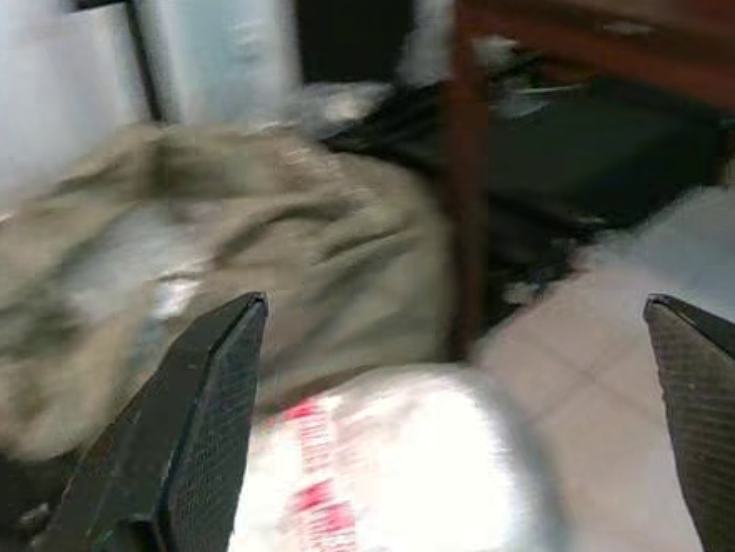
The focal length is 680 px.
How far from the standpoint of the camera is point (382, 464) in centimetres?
72.8

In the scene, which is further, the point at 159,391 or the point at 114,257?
the point at 114,257

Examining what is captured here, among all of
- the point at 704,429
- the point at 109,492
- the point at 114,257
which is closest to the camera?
the point at 109,492

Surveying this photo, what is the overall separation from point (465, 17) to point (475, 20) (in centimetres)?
1.4

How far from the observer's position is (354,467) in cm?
73.4

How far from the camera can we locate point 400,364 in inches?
35.47

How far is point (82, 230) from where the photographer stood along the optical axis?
0.837 meters

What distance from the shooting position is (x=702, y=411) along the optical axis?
94mm

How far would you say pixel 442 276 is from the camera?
2.994ft

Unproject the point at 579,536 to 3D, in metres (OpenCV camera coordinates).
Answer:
(0.289, 0.353, 0.936)

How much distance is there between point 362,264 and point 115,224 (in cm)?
32.3

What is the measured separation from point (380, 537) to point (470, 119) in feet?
1.731

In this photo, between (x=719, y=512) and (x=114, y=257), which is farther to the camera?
(x=114, y=257)

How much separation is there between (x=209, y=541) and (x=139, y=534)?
15mm

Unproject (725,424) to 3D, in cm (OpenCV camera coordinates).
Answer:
(4.6, 1.9, 8.8)

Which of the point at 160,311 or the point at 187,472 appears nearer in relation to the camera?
the point at 187,472

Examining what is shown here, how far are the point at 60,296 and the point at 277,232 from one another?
261 millimetres

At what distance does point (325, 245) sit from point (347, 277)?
46 millimetres

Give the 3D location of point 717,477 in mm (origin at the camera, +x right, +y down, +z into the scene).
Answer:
(46, 26, 89)

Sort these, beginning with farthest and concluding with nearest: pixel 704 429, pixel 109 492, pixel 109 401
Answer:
pixel 109 401 → pixel 704 429 → pixel 109 492

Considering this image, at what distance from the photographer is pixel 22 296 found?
76.2 cm

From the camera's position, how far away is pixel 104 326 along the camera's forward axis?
718mm

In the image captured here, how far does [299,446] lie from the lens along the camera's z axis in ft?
2.541
